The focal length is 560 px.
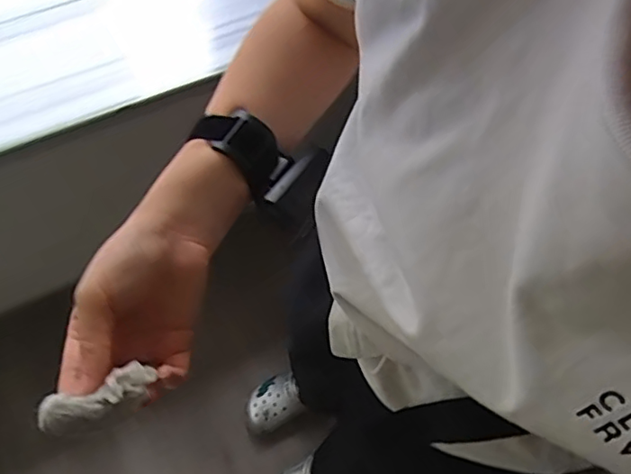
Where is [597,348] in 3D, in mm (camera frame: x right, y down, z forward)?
(109, 43, 225)

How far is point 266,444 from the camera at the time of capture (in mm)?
1279

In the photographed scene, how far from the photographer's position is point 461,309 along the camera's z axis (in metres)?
0.27

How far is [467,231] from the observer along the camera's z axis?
0.855 feet

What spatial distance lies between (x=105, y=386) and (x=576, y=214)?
247 millimetres

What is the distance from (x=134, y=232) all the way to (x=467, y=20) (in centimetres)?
22.1

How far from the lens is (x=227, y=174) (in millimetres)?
369

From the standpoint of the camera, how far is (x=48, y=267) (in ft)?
3.25

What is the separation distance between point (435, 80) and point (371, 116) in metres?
0.05

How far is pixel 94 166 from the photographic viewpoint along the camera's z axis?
0.91 metres

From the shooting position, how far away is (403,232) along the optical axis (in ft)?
0.94

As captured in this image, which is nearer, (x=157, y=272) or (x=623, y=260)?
(x=623, y=260)

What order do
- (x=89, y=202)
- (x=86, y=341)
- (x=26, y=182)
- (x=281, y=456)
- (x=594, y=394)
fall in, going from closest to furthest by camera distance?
1. (x=594, y=394)
2. (x=86, y=341)
3. (x=26, y=182)
4. (x=89, y=202)
5. (x=281, y=456)

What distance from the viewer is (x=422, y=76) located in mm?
256

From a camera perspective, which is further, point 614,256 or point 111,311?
point 111,311

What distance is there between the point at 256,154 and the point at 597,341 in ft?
0.78

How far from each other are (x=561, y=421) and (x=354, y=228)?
0.493 feet

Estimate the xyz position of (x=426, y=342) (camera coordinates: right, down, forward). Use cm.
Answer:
(5.5, 5.3, 28.1)

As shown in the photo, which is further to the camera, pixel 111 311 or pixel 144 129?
pixel 144 129

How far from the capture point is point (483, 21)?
0.22 m

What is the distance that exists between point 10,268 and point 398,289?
0.84 m

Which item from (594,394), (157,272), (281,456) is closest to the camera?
(594,394)

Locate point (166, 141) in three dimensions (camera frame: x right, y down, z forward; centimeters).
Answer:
(-26.9, -17.2, 98.4)
